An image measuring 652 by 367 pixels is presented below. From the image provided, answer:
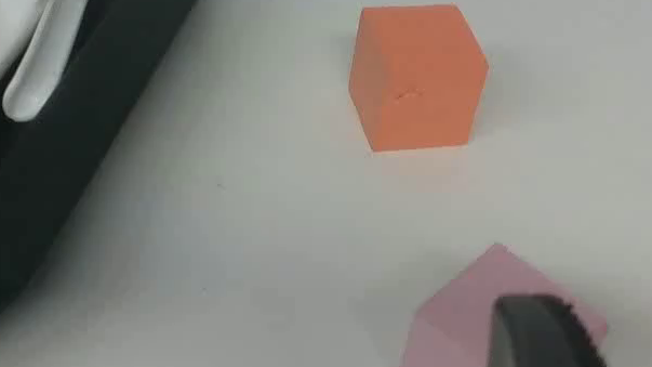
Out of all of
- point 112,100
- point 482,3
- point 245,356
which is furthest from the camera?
point 482,3

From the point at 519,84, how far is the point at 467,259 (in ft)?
0.285

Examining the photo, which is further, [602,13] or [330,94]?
[602,13]

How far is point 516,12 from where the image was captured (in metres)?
0.378

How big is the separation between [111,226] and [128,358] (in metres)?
0.047

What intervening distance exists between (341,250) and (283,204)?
0.024 meters

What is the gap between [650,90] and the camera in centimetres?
34.9

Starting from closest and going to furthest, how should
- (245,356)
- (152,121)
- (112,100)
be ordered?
1. (245,356)
2. (112,100)
3. (152,121)

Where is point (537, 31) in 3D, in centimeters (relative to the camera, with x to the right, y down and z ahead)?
(7.8, -5.6, 36.9)

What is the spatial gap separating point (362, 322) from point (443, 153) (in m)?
0.074

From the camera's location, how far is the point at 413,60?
29.1cm

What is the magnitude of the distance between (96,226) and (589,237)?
0.143 meters

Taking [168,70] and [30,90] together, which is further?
[168,70]

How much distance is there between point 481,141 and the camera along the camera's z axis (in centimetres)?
32.2

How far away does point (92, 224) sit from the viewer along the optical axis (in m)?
0.280

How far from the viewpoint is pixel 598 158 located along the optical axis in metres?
0.320

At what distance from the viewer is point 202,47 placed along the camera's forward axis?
346 millimetres

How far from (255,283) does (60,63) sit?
100mm

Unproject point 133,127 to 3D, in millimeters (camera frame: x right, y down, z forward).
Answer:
(-62, -18, 312)

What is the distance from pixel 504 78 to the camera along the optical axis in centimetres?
34.7

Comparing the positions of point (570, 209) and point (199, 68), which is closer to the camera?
point (570, 209)

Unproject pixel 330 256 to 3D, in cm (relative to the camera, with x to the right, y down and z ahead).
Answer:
(0.1, 2.0, 28.0)

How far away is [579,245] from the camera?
0.292 metres
